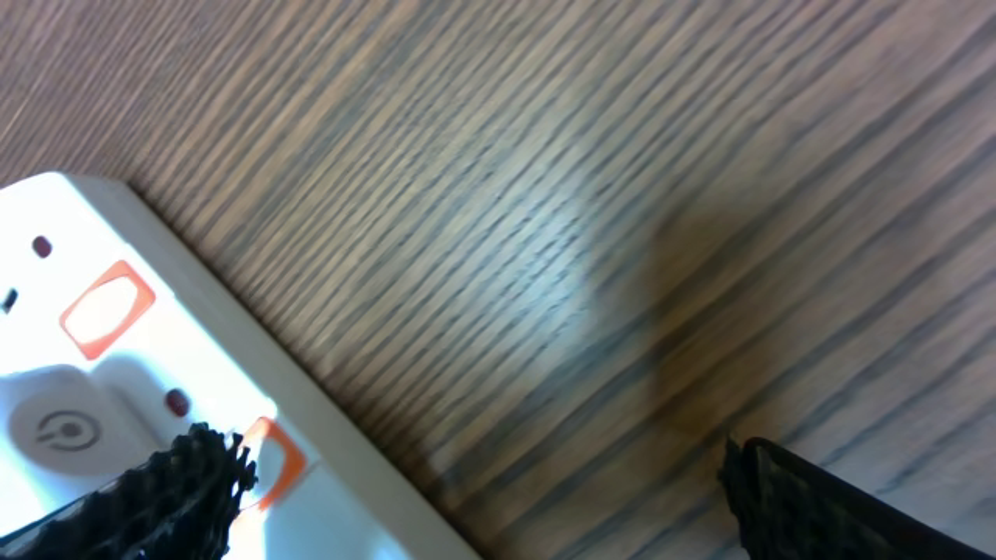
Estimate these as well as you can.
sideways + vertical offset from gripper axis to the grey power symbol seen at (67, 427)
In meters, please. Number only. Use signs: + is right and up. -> -0.079, +0.007
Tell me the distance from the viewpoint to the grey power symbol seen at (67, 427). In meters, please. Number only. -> 0.093
